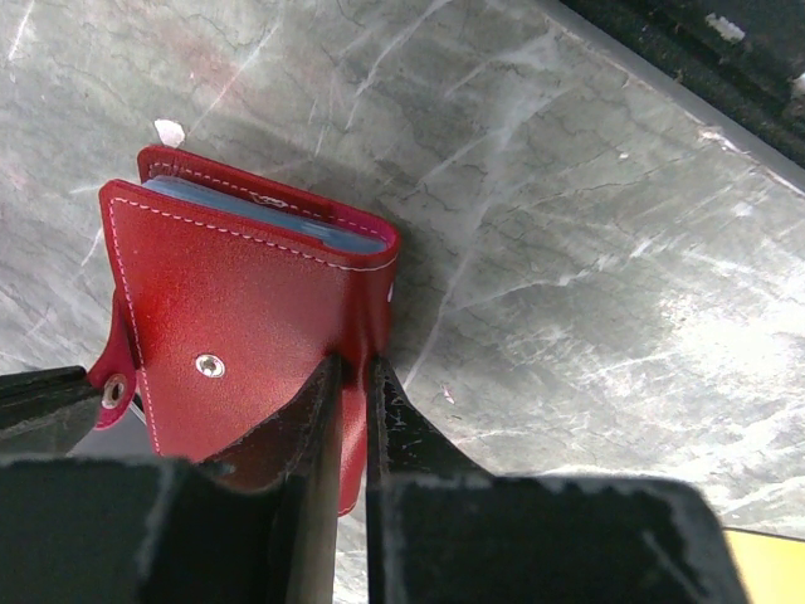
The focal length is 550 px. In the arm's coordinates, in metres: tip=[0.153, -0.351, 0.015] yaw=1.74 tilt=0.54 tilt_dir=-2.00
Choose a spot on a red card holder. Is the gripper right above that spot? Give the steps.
Red card holder: pixel (240, 298)
Where the gripper would land: (372, 353)
Gap right in the picture ≈ -0.027 m
Gap up in the picture ≈ 0.023 m
Picture right, in the arm's axes = (cos(yaw), sin(yaw)) = (cos(1.74), sin(1.74)) = (-0.168, 0.986)
Picture up, in the arm's axes = (-sin(yaw), cos(yaw)) = (-0.986, -0.168)
Move = gap right · picture right + gap up · picture up = -0.027 · (-0.168, 0.986) + 0.023 · (-0.986, -0.168) = (-0.018, -0.030) m
Target = tip + move = (0.153, -0.351) + (-0.018, -0.030) = (0.135, -0.381) m
Distance to move = √((-0.018)² + (-0.030)²) = 0.035 m
Lined up (within 0.02 m)? 0.035 ≥ 0.02, so no
